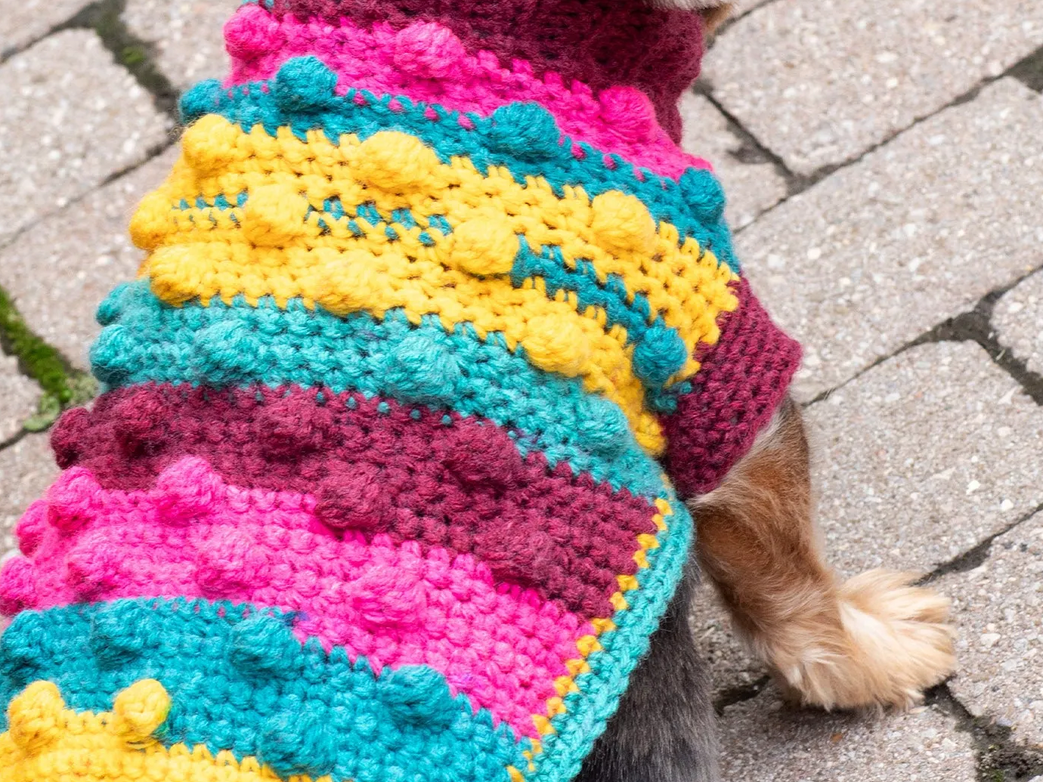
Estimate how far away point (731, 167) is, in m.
4.078
